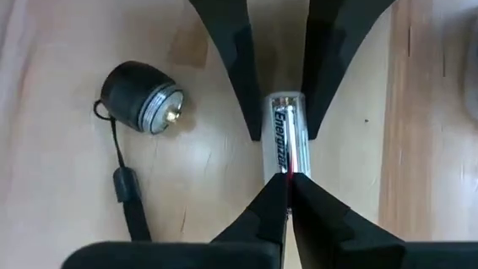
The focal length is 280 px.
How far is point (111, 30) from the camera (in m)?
0.14
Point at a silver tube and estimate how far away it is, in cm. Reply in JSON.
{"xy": [284, 138], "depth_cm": 12.0}
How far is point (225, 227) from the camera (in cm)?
13.0
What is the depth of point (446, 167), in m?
0.14
